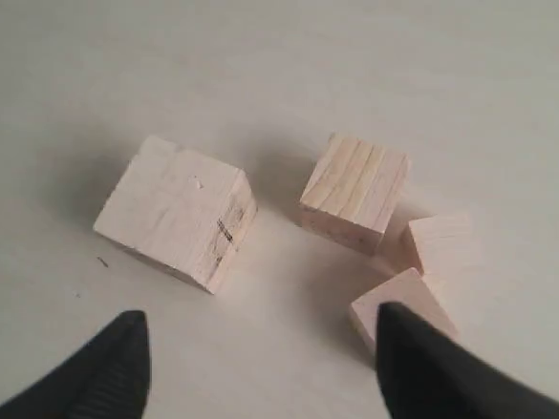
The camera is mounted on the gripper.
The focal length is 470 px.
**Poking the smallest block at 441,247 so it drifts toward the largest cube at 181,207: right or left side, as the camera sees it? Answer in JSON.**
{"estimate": "right"}

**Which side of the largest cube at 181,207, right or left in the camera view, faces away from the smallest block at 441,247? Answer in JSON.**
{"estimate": "left"}

